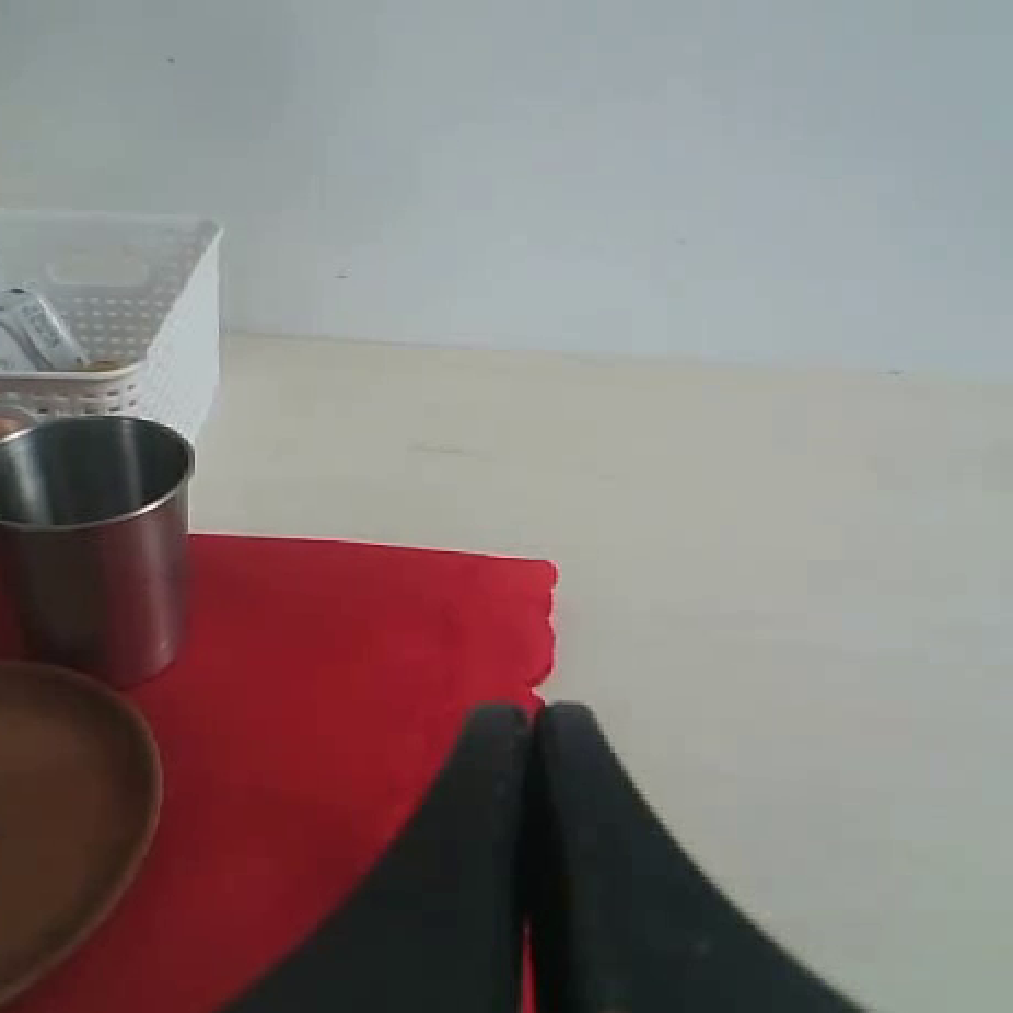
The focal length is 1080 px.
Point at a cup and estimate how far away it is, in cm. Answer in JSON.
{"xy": [77, 497], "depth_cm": 41.7}
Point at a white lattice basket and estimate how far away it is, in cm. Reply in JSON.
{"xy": [130, 278], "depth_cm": 62.7}
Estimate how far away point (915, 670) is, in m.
0.443
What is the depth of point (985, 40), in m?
0.582
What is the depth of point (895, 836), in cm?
36.7
